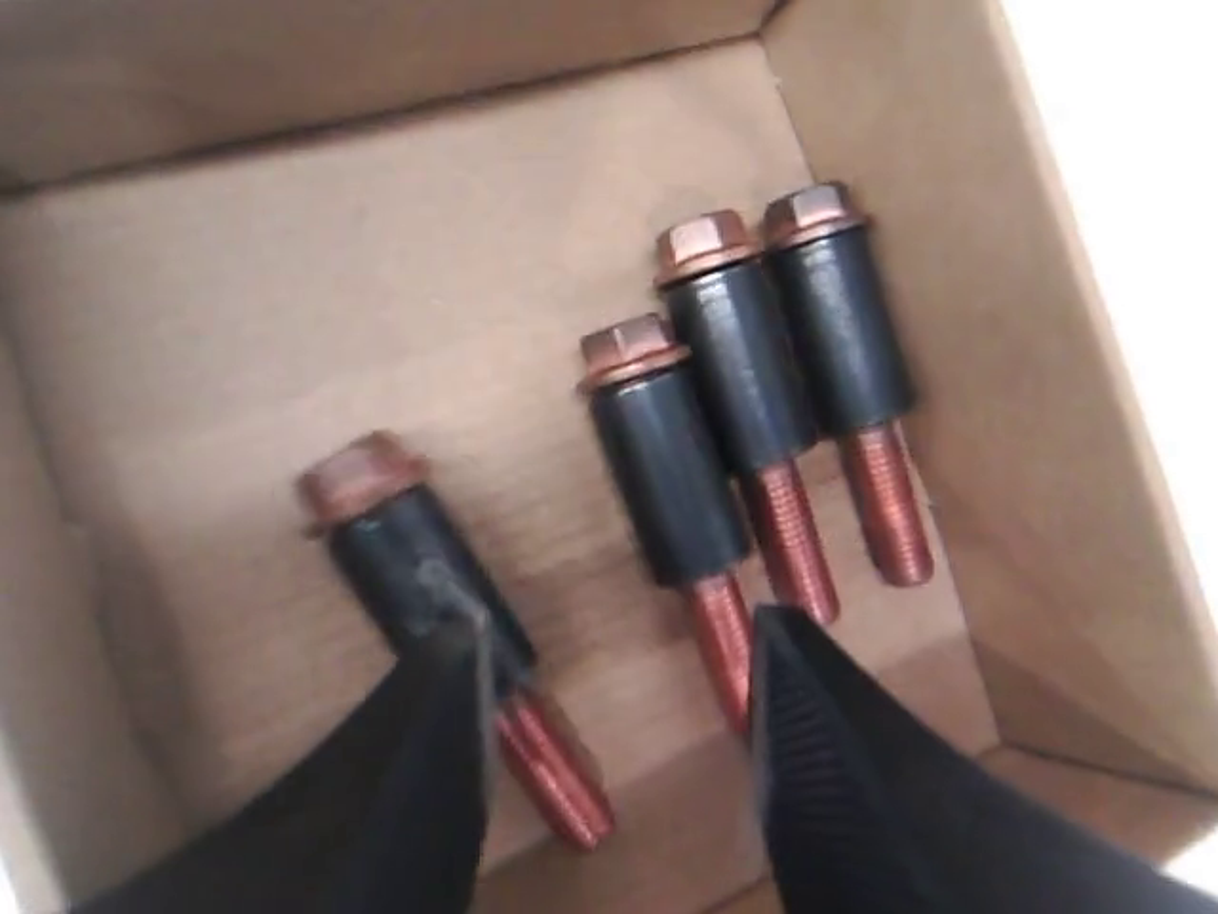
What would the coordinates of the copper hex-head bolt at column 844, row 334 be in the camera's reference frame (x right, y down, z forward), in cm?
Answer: (4.1, -1.4, 16.4)
